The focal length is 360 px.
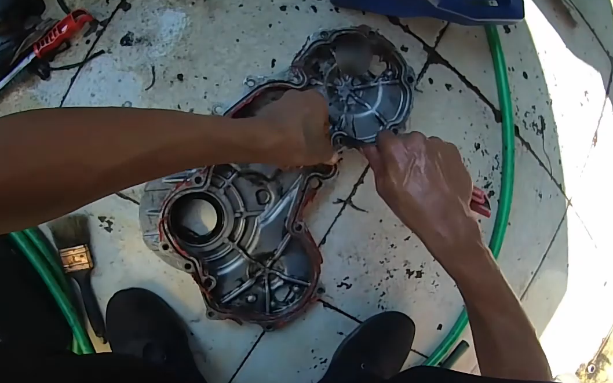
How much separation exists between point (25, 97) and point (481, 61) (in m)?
0.673

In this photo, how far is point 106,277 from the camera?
1.369ft

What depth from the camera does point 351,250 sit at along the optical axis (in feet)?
1.594

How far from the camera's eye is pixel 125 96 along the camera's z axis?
0.401 metres

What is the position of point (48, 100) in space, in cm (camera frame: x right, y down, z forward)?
(-33.2, -14.3, 37.6)

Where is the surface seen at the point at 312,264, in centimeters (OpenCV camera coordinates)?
(0.8, 9.1, 44.4)

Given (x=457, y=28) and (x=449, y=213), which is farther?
(x=457, y=28)

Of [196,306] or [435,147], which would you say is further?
[196,306]

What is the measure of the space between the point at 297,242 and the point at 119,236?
0.233 meters

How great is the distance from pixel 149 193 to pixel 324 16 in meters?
0.328

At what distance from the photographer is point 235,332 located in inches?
18.15

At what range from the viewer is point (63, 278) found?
38.8cm

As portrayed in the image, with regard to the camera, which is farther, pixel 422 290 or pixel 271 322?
pixel 422 290

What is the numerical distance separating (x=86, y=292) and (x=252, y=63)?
38.1cm

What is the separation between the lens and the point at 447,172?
313 mm

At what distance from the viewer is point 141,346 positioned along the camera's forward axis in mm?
386

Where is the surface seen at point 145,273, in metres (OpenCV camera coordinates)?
(-0.213, 0.104, 0.430)

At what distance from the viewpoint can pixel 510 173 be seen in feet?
1.659

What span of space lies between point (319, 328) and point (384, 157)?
28.2 cm

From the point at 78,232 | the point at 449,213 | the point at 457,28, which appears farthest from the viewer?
the point at 457,28

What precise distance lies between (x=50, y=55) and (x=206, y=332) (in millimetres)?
452

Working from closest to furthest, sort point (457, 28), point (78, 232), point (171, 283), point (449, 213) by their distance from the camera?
point (449, 213) < point (78, 232) < point (171, 283) < point (457, 28)

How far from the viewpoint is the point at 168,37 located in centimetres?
40.5
